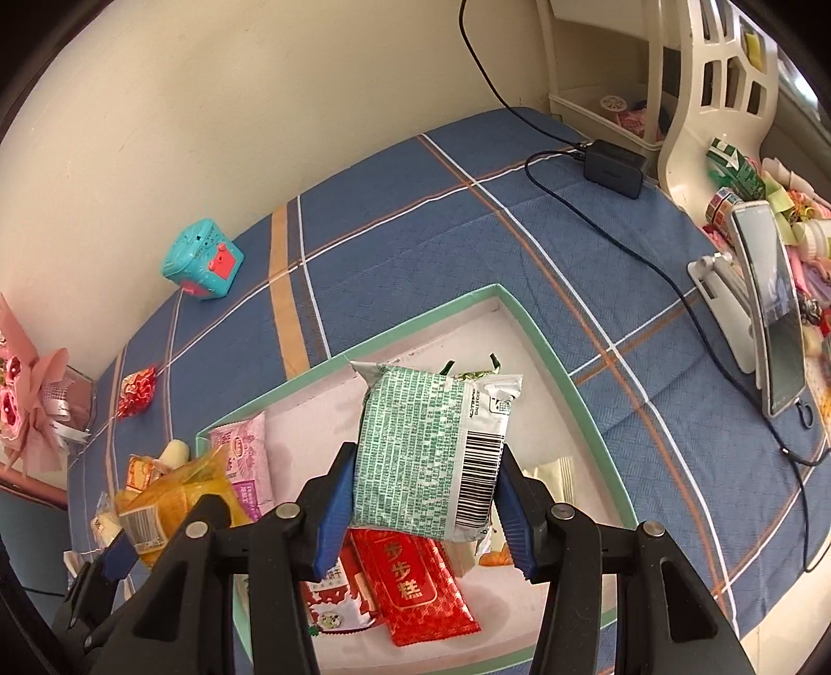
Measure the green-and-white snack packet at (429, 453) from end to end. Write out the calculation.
Physical span ≈ 4.8 cm
Edge pixels: (358, 447), (500, 459)
Span in pixels = √((500 - 358)² + (459 - 447)²) = 143 px
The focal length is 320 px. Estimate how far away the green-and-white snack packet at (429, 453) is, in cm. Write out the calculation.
Distance = focal length × physical span / span in pixels = 320 × 4.8 / 143 = 10.7 cm
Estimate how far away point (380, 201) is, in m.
0.319
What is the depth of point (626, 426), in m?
0.176
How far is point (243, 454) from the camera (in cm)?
20.6
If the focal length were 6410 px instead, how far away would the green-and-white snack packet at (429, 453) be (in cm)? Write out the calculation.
Distance = focal length × physical span / span in pixels = 6410 × 4.8 / 143 = 215.2 cm
